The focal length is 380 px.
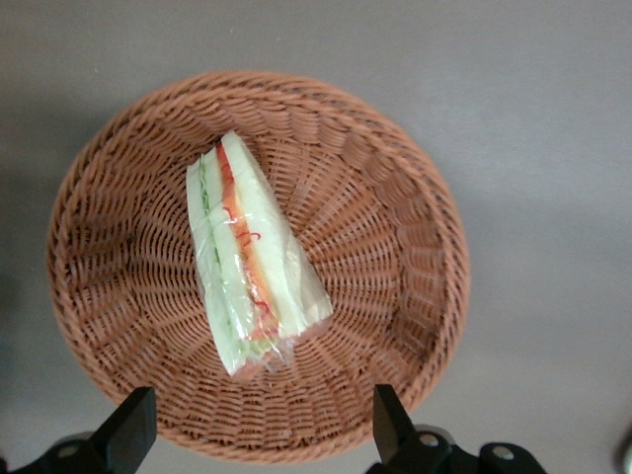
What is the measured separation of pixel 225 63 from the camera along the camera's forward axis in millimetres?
276

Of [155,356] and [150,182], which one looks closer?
[150,182]

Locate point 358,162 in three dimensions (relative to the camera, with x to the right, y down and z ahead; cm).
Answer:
(2.9, -5.7, 27.3)

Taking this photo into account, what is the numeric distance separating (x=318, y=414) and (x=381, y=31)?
30.0cm

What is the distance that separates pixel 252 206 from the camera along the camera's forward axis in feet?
0.747

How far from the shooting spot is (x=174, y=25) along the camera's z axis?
10.58 inches

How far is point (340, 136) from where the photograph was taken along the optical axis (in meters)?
0.254

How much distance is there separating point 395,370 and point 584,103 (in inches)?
9.66

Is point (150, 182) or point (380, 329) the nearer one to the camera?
point (150, 182)

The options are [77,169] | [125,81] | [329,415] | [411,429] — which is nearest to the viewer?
[411,429]

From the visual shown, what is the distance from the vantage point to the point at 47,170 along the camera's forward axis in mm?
298

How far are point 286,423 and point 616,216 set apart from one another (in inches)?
12.46

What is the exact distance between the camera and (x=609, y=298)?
12.79 inches

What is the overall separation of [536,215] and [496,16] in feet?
0.495

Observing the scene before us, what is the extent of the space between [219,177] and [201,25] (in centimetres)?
11.6

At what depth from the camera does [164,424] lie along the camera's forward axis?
30.4 centimetres

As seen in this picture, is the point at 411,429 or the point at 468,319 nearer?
the point at 411,429

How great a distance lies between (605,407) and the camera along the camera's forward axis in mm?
356

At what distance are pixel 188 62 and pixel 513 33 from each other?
23.3cm

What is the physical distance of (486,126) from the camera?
286 mm

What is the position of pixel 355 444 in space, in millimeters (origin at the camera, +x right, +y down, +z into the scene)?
(29, 160, 301)

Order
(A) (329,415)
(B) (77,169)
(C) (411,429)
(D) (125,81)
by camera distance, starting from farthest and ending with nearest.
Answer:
(A) (329,415), (D) (125,81), (B) (77,169), (C) (411,429)

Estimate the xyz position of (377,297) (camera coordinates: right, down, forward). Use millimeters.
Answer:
(48, 45, 310)
